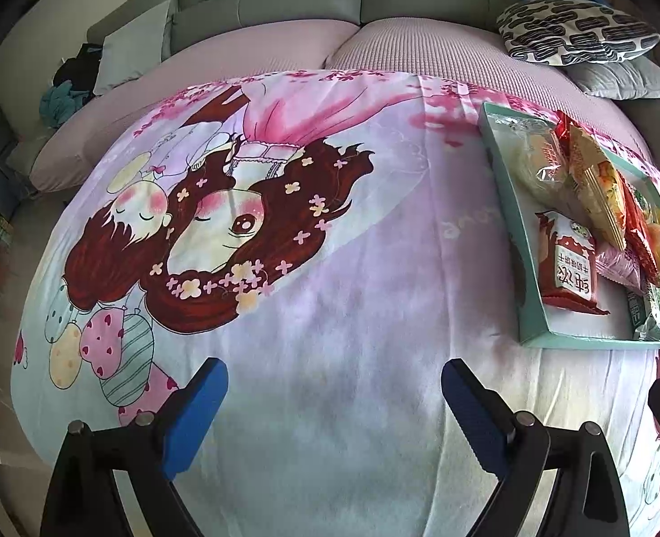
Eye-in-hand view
Input: Estimate the distance from the camera to the tray near (531, 322). Use a full sentence.
Output: The distance between the lens and the tray near (531, 322) is 0.121 m.
Input: What's the distance from my viewpoint to the point at (349, 205)? Use a full sentence.
Output: From the viewpoint of this photo, the point at (349, 205) is 0.197 m away.
Input: Please tell me the depth of the point at (206, 406) as seen from the camera. Use a full sentence.
Output: The range from the camera to the point at (206, 406) is 0.087 m.
Input: Measured from the camera, is the point at (166, 440) farther than the point at (240, 231)? True or false?
Output: False
Input: I'm trying to figure out how much farther back the point at (440, 105) is than the point at (414, 248). Any idea? Use a full sentence.
Output: The front-to-back separation from the point at (414, 248) back to the point at (440, 105) is 0.083 m.
Input: Give me the depth of the point at (401, 492). Use a full sentence.
Output: From where the picture was taken, the point at (401, 492) is about 0.105 m away.
